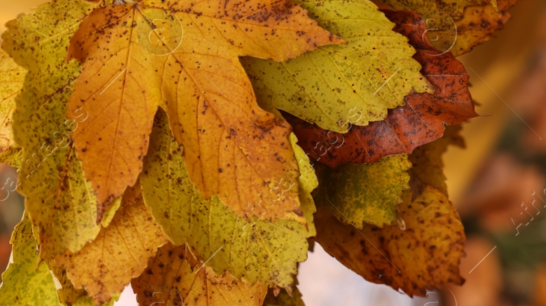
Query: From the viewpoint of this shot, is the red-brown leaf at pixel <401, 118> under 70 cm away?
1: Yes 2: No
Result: 1
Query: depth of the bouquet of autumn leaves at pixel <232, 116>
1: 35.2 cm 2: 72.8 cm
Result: 1
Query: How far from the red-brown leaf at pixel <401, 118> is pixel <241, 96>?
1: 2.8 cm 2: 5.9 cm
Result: 2
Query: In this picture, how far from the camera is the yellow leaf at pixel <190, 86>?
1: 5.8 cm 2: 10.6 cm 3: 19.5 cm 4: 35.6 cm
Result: 4
